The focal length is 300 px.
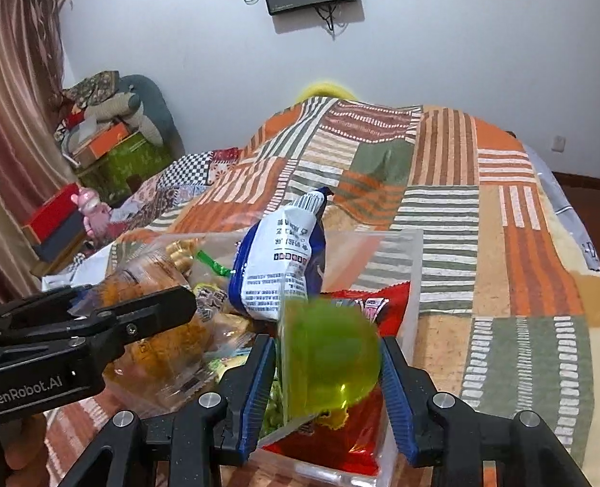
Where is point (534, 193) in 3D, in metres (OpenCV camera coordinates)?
(0.346, -0.086, 0.339)

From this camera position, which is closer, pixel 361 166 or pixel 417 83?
pixel 361 166

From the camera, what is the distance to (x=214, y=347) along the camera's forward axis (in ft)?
0.519

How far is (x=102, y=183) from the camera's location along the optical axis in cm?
133.5

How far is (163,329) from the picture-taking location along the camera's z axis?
0.123 metres

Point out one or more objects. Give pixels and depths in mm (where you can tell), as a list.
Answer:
- heaped clear plastic box [406,291]
- green jelly cup [331,353]: 97 mm

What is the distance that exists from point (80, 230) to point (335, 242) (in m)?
1.126

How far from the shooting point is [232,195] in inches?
19.41

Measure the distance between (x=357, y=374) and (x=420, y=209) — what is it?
0.360 metres

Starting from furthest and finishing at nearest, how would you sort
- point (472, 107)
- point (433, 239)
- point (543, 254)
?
point (472, 107) → point (433, 239) → point (543, 254)

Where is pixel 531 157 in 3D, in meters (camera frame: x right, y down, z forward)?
(0.437, -0.182, 0.427)

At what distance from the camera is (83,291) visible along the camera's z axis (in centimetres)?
14.3

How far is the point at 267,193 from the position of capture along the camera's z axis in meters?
0.475

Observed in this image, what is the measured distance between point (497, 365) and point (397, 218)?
283 millimetres

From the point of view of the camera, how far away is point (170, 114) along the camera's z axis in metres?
1.461

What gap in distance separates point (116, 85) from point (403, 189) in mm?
1792

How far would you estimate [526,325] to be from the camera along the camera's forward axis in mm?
168
